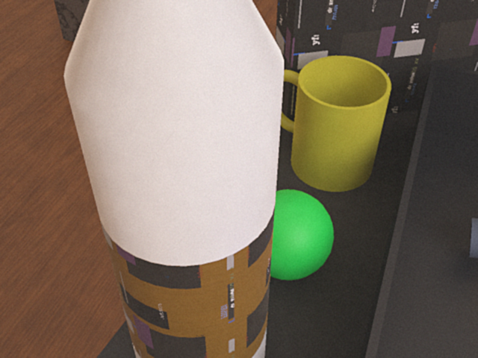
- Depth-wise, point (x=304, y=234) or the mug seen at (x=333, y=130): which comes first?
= point (x=304, y=234)
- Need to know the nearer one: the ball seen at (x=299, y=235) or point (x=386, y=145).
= ball seen at (x=299, y=235)
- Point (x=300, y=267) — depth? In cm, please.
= 39.8
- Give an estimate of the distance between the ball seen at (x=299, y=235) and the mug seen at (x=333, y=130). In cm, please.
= 10.5
